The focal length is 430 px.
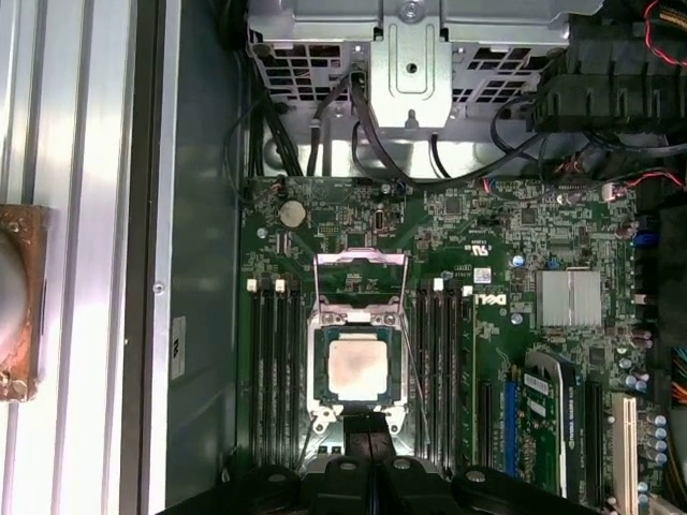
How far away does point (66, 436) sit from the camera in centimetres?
34.1

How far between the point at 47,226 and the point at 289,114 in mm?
220

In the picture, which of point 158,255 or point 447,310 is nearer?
point 158,255

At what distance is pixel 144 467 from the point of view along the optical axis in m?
0.172

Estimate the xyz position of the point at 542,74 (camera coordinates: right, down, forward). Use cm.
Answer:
(13.5, -12.6, 28.3)

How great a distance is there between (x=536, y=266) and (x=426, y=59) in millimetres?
174

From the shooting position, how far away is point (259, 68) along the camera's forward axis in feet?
0.939

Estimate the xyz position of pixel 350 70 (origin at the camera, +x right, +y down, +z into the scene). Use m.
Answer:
(0.006, -0.129, 0.285)

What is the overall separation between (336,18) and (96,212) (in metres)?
0.245

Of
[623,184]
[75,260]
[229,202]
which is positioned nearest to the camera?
[229,202]

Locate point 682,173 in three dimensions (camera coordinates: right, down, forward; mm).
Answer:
(228, -59, 282)

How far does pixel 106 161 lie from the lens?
35.1 centimetres

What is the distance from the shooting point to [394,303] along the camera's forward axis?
322mm

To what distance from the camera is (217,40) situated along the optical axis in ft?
0.853

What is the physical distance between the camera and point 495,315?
32.3cm

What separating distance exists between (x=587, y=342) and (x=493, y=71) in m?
0.211

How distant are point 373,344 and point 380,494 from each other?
209mm

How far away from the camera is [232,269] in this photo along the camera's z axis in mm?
313

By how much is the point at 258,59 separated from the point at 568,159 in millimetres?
236

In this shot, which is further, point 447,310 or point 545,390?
point 447,310

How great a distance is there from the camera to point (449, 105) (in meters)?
0.249

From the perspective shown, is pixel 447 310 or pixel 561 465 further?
pixel 447 310

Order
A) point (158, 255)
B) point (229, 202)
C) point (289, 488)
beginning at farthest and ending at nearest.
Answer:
point (229, 202) → point (158, 255) → point (289, 488)
